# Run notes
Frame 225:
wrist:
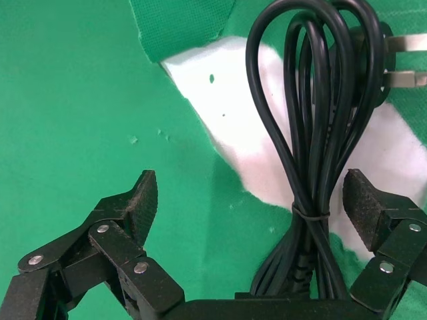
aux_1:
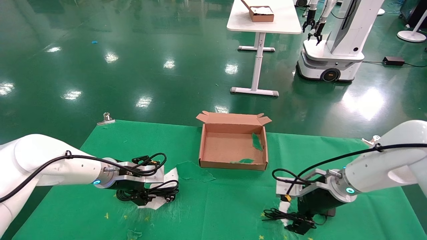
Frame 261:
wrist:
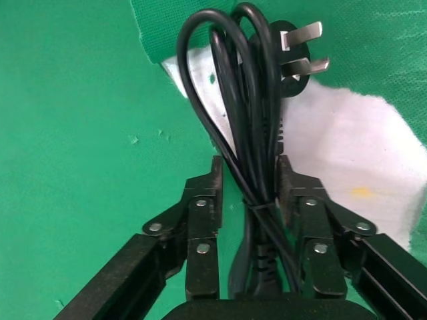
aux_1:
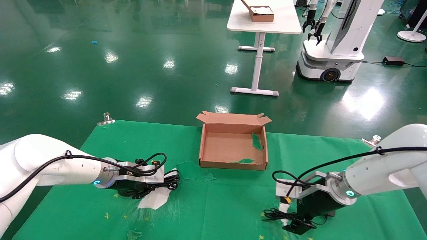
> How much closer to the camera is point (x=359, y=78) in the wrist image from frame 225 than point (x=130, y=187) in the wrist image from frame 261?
10.8 cm
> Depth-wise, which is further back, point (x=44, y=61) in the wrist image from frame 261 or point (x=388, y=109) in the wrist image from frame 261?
point (x=44, y=61) in the wrist image from frame 261
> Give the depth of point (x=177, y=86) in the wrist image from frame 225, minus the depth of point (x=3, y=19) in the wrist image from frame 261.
-5.5 cm
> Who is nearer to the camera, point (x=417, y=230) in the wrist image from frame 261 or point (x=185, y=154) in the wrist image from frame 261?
point (x=417, y=230) in the wrist image from frame 261
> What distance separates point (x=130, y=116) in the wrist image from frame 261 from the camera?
about 22.0 cm
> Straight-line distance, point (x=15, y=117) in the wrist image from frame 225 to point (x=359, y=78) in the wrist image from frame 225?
about 28.4 cm
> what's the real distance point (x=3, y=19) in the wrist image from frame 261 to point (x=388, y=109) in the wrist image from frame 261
about 30.0 cm
